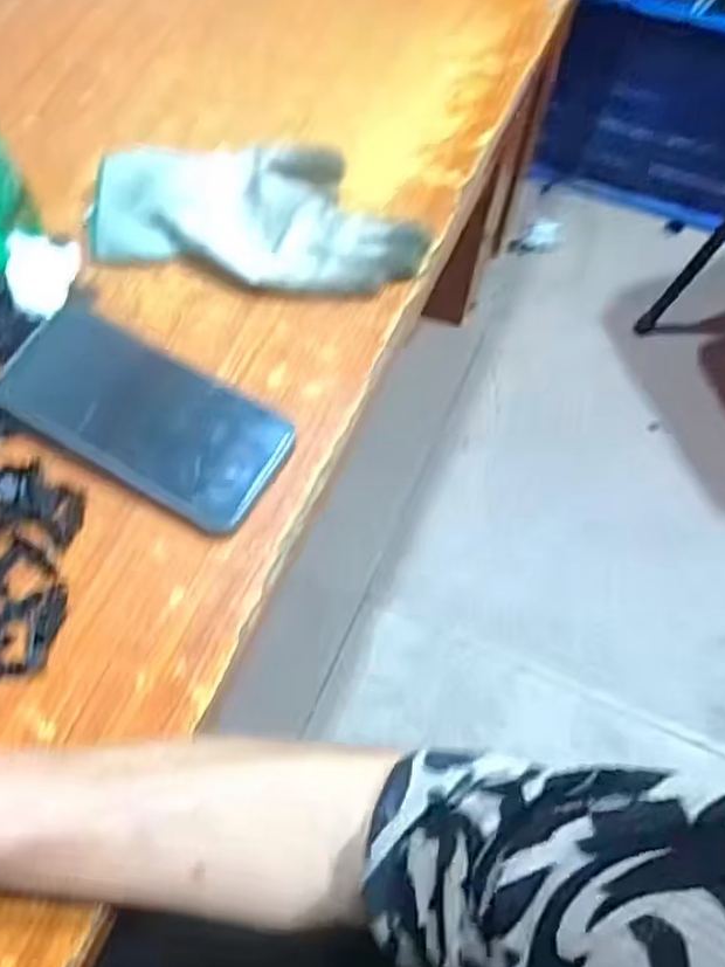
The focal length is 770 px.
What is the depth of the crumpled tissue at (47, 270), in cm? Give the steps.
Edges: (44, 234), (44, 320)
Physical span ~ 5.2 cm
Span in pixels = 320 - 234 = 86 px
Distance from the camera = focal length * physical span / span in pixels = 770 * 5.2 / 86 = 46.6 cm
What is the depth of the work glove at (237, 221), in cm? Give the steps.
Edges: (86, 237), (430, 237)
Physical span ~ 21.8 cm
Span in pixels = 430 - 86 = 344 px
Distance from the camera = focal length * physical span / span in pixels = 770 * 21.8 / 344 = 48.8 cm
